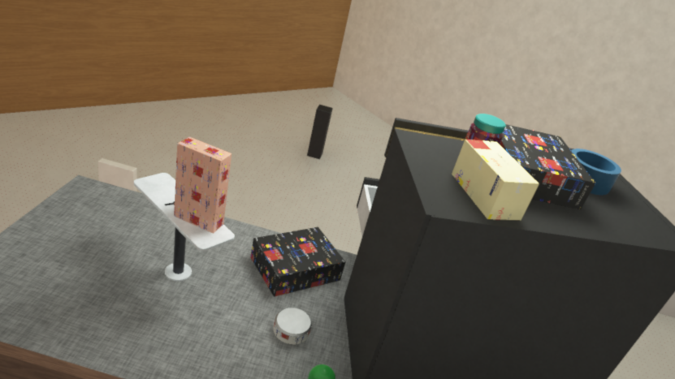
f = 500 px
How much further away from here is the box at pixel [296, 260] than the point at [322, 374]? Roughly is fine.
26 centimetres
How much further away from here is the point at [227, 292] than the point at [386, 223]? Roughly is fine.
22 centimetres
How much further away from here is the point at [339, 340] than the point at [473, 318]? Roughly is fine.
26 centimetres
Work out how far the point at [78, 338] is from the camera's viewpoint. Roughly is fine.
102 centimetres
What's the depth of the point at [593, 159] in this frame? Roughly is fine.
102 centimetres
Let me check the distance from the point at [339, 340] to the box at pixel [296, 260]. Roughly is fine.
22 centimetres
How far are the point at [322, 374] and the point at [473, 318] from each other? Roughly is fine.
33 centimetres
